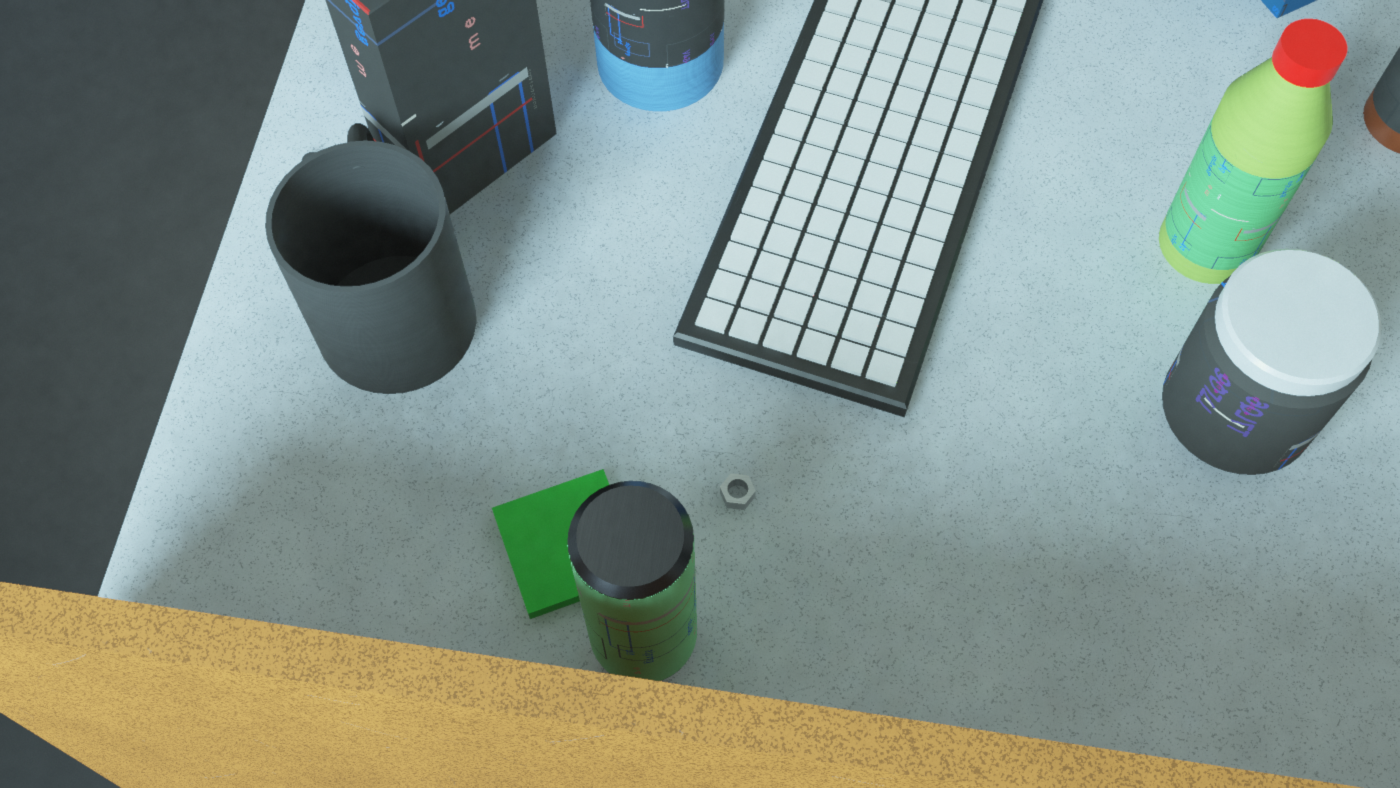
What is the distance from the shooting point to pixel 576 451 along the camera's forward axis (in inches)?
31.48

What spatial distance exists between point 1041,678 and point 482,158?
1.341 ft

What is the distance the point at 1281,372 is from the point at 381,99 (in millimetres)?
456

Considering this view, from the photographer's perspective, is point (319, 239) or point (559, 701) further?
point (319, 239)

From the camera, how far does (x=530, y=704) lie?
1.826 ft

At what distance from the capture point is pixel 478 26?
2.516ft

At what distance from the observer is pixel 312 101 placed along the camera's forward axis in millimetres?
903

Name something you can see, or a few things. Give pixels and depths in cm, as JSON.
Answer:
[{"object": "mug", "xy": [367, 239], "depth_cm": 82.9}, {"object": "nut", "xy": [739, 482], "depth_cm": 78.6}]

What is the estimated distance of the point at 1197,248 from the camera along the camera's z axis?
0.82m

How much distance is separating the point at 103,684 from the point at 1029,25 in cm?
62.2

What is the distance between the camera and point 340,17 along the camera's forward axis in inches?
28.98

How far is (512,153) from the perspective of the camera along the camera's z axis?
869 millimetres

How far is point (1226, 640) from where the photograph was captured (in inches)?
29.56

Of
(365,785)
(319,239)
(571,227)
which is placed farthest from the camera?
(571,227)

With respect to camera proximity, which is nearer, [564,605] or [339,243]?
[564,605]

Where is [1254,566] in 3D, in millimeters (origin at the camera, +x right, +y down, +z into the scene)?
(279, 87, 768)

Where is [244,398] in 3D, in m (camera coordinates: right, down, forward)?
(-0.243, 0.002, 0.815)

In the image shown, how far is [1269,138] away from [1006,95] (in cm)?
18.7
